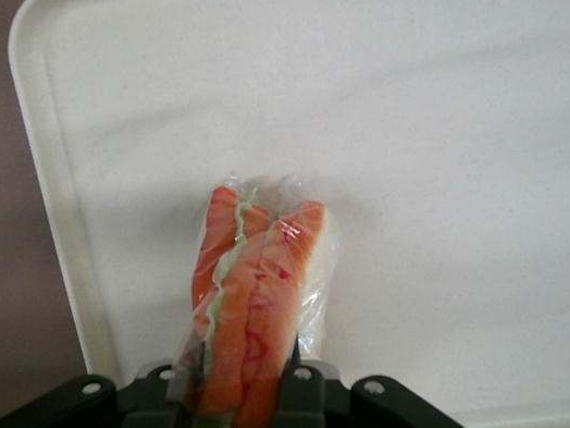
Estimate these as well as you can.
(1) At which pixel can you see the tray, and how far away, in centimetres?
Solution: (450, 135), 21 centimetres
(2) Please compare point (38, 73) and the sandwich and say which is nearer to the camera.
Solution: the sandwich
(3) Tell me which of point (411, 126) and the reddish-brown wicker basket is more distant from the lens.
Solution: I can't spot any reddish-brown wicker basket.
